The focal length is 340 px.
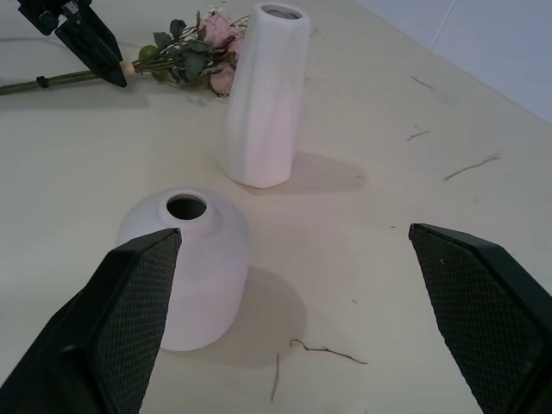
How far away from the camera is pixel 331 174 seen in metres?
0.36

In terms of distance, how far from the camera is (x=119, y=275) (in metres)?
0.07

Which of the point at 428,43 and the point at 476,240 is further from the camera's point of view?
the point at 428,43

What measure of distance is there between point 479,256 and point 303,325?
18.0cm

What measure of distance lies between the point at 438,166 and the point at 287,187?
203 millimetres

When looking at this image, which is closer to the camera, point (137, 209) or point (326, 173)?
point (137, 209)

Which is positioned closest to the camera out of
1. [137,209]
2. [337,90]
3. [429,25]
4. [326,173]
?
[137,209]

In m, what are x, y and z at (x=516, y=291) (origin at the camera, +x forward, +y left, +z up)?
(0.063, -0.045, -0.016)

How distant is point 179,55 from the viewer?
38.7 cm

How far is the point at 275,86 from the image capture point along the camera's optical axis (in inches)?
10.50

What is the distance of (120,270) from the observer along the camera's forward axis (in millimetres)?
69

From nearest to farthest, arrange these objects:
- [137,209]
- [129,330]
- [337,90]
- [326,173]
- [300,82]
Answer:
[129,330], [137,209], [300,82], [326,173], [337,90]

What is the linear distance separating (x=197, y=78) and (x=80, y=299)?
0.39m

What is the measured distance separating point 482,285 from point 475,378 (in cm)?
2.1

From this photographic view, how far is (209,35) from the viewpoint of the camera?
14.95 inches

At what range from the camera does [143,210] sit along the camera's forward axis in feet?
0.57

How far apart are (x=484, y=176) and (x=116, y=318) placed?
461mm

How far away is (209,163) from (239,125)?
0.06 metres

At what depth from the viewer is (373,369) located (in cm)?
22.0

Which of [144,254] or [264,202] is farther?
[264,202]

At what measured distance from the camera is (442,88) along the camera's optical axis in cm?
58.0

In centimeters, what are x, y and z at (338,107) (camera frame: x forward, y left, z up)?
(46.0, -9.1, 13.2)

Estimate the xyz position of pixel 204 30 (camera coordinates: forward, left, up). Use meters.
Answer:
(0.381, 0.075, 0.196)
